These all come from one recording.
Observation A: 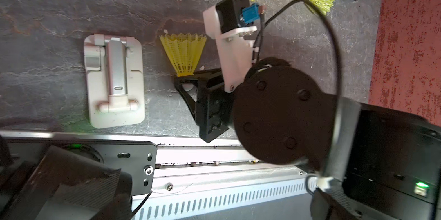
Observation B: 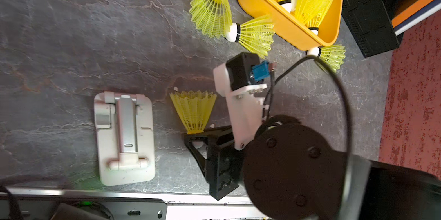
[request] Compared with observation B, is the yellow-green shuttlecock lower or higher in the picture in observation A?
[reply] higher
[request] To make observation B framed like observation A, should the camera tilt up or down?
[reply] down
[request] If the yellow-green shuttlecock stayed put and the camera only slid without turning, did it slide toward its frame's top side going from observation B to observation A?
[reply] no
